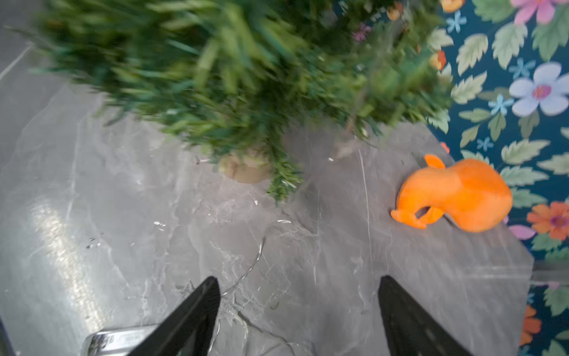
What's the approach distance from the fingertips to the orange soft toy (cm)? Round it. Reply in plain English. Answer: The gripper's remaining advance to be level with the orange soft toy is 22 cm.
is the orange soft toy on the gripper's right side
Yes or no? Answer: Yes
